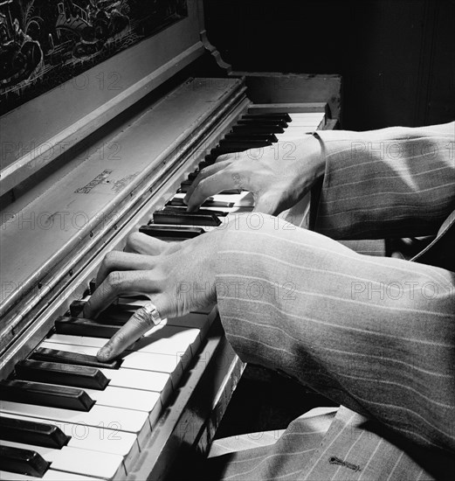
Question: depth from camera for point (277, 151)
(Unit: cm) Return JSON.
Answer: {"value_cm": 109.8}

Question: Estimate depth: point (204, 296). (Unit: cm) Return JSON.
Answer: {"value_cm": 85.5}

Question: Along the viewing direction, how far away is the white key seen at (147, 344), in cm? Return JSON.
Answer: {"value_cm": 87.4}

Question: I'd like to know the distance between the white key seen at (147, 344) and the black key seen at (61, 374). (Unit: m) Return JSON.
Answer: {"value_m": 0.087}

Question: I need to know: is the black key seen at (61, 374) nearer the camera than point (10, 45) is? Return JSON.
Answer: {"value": true}

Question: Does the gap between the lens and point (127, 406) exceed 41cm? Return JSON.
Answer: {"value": true}

